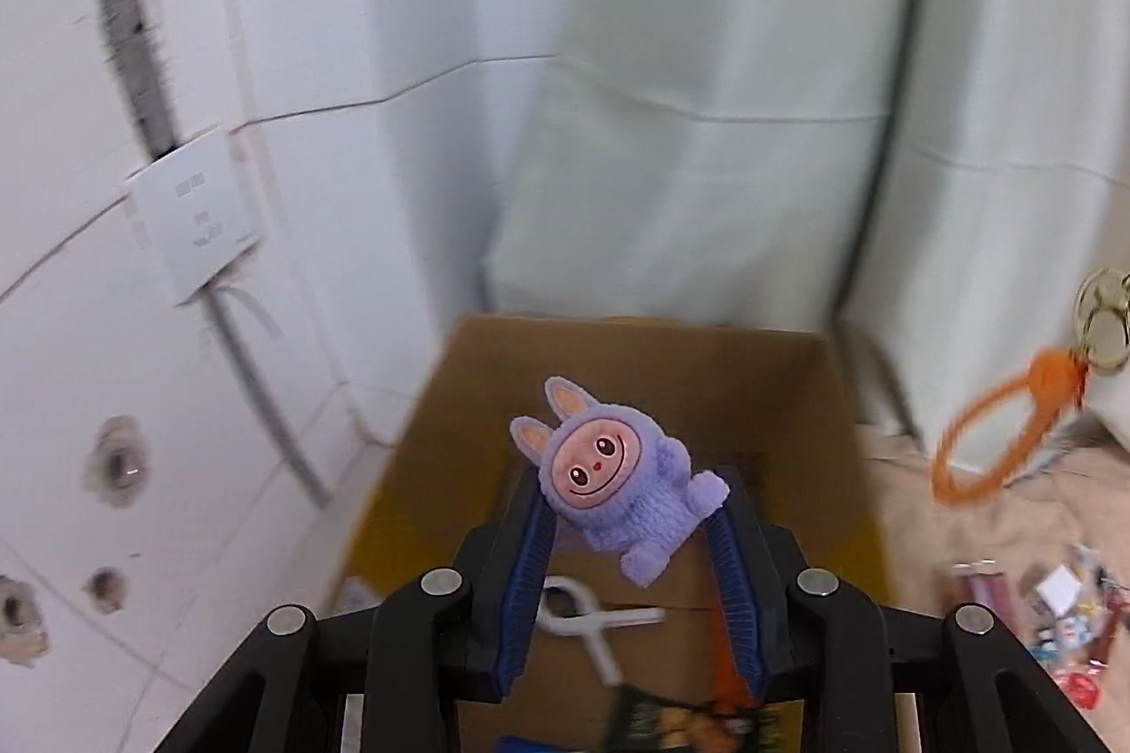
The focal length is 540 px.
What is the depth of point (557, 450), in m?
0.104
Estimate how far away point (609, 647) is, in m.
0.323
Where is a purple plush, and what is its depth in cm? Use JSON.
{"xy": [612, 475], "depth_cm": 10.0}
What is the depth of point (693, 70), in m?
0.231
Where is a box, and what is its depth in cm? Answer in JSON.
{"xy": [761, 405], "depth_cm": 37.9}
